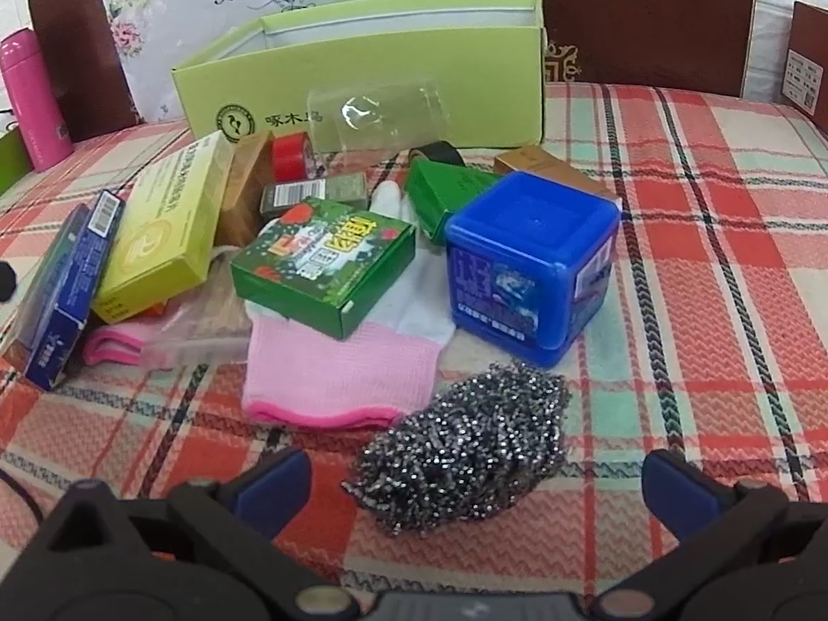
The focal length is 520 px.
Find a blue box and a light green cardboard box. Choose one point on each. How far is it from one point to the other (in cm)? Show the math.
Blue box: at (528, 250), depth ≈ 18.1 cm
Light green cardboard box: at (474, 46), depth ≈ 28.9 cm
Offset across the image ≈ 14.8 cm
Depth offset = 28.9 - 18.1 = 10.8 cm
Straight-line distance = sqrt(offset across the image^2 + depth offset^2) = sqrt(14.8^2 + 10.8^2) = 18.3 cm
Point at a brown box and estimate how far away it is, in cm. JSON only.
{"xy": [238, 222], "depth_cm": 26.0}
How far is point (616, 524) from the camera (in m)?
0.160
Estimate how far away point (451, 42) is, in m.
0.288
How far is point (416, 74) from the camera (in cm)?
30.7
